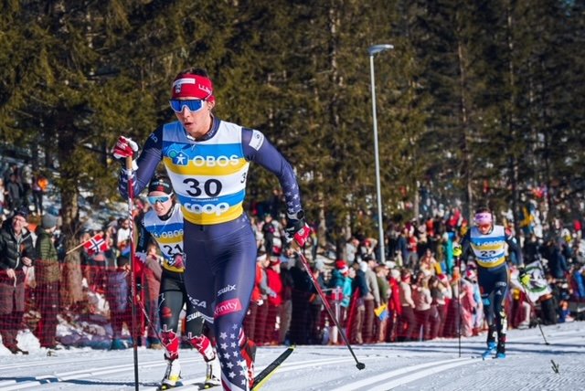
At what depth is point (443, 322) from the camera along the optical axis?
80.4 feet

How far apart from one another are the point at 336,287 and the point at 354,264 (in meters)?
1.15

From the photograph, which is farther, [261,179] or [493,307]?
[261,179]

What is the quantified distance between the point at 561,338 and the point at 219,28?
45.6 feet

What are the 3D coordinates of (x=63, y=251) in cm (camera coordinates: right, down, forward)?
(-495, 121, 2153)

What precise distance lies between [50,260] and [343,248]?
21.6 m

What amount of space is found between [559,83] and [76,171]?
1402 inches

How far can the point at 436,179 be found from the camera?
53.2 meters

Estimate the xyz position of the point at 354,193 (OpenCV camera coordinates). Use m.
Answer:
(2.48, -0.09, 40.09)

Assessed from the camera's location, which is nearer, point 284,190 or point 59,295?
point 284,190

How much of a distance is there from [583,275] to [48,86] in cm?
1755

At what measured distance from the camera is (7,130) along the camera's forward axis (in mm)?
22531

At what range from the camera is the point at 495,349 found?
55.7 feet

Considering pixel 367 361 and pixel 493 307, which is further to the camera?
pixel 493 307

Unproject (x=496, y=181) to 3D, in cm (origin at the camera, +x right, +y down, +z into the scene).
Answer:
(1072, -74, 5231)

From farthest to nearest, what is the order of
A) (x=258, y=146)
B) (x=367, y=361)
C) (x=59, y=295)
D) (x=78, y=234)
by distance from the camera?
(x=78, y=234) > (x=59, y=295) > (x=367, y=361) > (x=258, y=146)

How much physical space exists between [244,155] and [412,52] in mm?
40336

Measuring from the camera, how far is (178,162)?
7.95 m

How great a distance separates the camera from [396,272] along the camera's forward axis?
23078 millimetres

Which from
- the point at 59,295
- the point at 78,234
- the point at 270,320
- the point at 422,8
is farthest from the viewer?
the point at 422,8

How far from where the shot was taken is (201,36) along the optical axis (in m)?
28.5

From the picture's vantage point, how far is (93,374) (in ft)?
38.7

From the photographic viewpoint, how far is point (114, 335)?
56.8ft
